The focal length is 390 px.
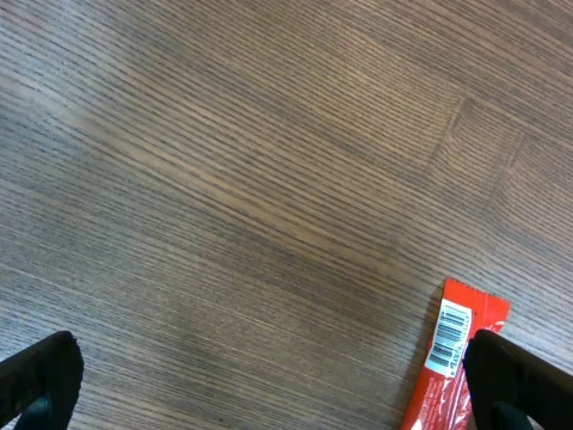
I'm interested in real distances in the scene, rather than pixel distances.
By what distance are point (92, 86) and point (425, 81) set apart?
0.476 feet

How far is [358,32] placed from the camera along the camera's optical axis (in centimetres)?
17.3

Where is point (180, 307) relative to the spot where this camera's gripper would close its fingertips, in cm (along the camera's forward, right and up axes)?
(6.9, -4.2, -0.5)

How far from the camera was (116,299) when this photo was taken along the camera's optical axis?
0.159m

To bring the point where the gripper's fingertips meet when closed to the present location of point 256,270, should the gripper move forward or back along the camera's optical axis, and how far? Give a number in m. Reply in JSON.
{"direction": "forward", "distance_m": 0.074}

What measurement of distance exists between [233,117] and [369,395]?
14.0 cm

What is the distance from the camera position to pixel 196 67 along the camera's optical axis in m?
0.161

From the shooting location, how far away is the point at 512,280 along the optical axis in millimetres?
191

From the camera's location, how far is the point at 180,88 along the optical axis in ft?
0.527

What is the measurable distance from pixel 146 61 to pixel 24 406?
13.1 centimetres

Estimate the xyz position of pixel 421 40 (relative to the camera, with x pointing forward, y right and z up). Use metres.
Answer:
(0.178, 0.062, 0.080)

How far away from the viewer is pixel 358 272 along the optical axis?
17.7 centimetres

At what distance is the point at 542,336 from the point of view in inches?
7.67

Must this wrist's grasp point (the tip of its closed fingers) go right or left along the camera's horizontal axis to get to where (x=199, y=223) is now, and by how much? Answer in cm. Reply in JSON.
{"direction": "left", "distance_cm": 3.3}

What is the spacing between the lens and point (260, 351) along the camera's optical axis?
0.170 m

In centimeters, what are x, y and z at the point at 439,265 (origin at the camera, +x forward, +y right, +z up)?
(18.4, 7.2, -2.4)

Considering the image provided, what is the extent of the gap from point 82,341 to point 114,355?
14 millimetres

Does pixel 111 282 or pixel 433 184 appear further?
pixel 433 184

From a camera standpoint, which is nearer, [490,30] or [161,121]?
[161,121]

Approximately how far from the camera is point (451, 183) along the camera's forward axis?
184 mm

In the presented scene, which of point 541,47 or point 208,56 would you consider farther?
point 541,47

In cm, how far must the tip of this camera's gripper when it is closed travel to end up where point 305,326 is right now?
8.1

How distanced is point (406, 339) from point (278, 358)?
61 mm

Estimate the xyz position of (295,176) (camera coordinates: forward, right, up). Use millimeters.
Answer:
(170, 4, 17)
